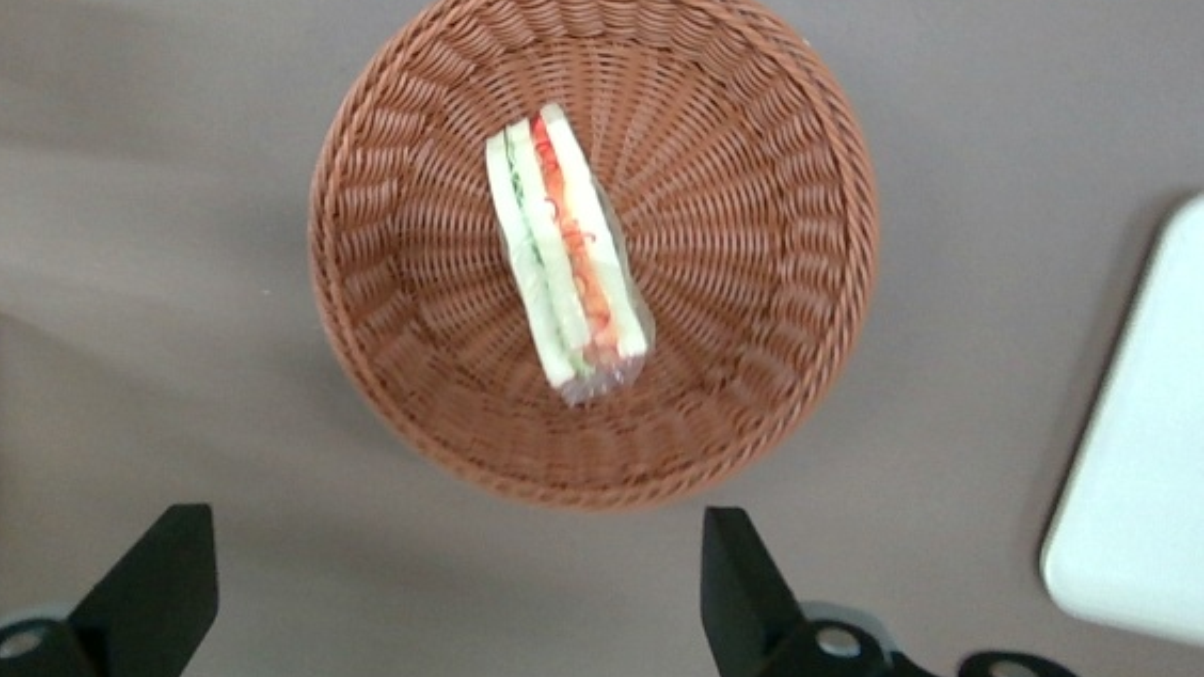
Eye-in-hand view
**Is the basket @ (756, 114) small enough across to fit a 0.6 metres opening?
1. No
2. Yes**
2

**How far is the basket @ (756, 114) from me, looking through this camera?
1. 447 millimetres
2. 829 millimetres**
1

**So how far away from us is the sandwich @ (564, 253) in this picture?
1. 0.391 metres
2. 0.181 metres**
1

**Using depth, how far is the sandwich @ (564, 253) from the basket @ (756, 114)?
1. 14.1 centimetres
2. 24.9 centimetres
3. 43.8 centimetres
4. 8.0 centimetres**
1

